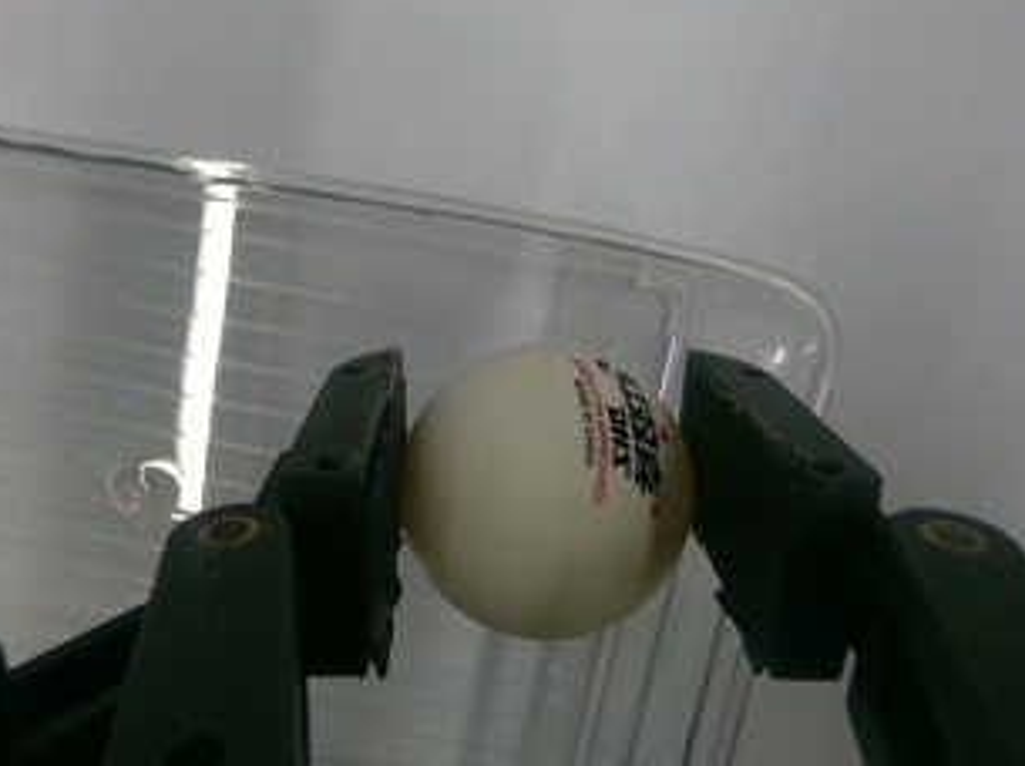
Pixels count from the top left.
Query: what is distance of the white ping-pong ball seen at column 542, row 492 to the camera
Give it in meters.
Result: about 0.075 meters
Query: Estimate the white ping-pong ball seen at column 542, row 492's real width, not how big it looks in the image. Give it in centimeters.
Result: about 3.3 centimeters
